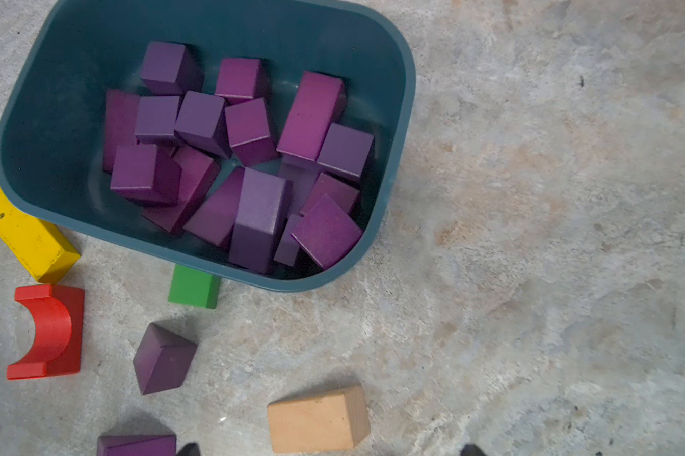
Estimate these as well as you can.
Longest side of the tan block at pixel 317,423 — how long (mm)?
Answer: That's around 60 millimeters.
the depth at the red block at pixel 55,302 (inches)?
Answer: About 9.3 inches from the camera.
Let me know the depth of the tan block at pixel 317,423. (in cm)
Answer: Roughly 20.8 centimeters from the viewpoint.
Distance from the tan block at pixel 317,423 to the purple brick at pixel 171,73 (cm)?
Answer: Straight line: 23.9 centimeters.
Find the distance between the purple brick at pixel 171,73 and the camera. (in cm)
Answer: 23.9 centimeters from the camera.
